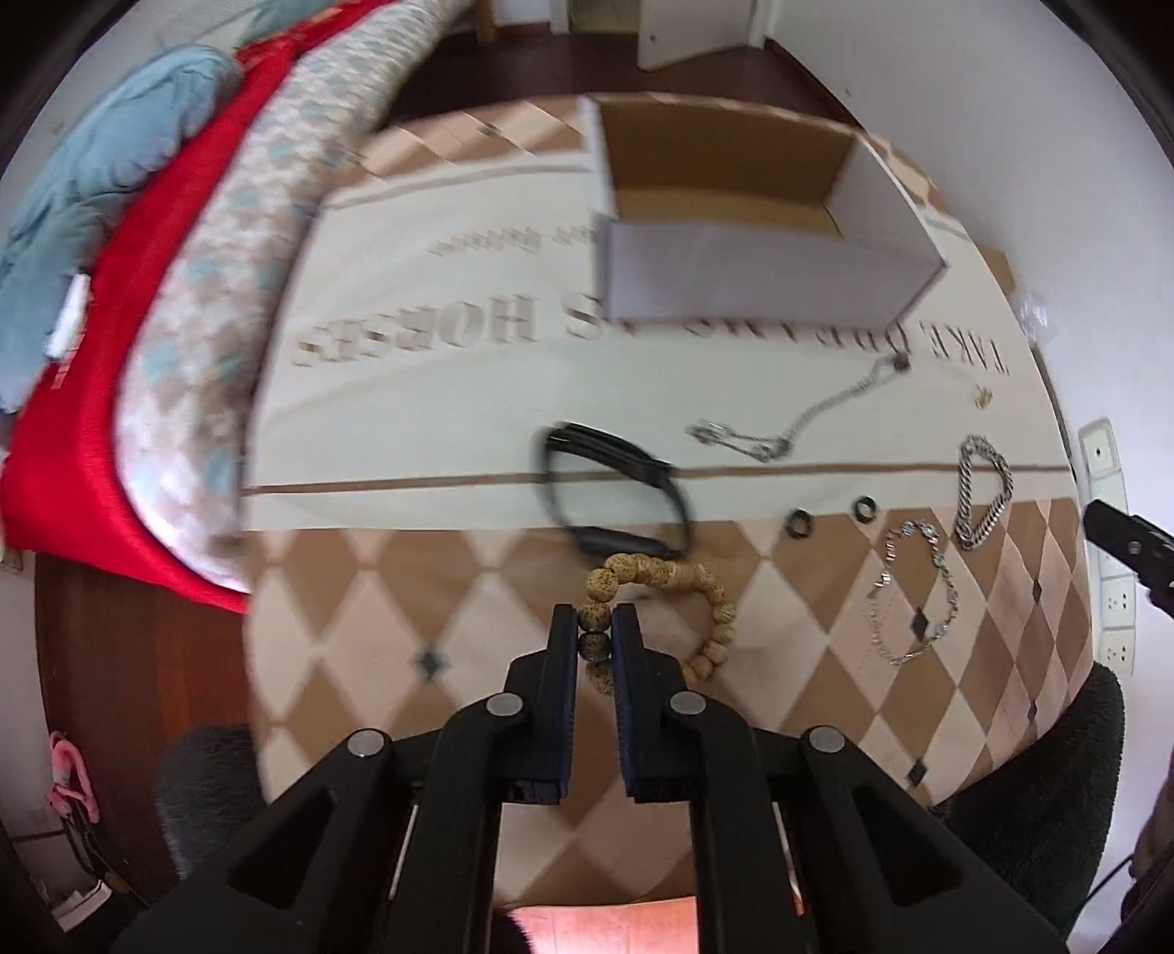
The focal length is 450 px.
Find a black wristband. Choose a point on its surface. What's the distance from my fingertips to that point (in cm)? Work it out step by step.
Where the fingertips would meet: pixel (589, 615), depth ≈ 13.1 cm
Black wristband: pixel (625, 459), depth ≈ 19.8 cm
Ahead = object depth − fingertip depth = 19.8 − 13.1 = 6.7 cm
Right of the fingertips ≈ 1.6 cm
Down from the fingertips ≈ -5.2 cm
Straight-line distance = √(ahead² + right² + down²) = √(6.7² + 1.6² + (-5.2)²) = 8.6 cm
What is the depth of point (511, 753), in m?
0.066
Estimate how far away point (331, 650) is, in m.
0.180
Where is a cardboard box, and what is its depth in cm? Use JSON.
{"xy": [752, 213], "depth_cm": 24.0}
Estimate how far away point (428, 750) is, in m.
0.066
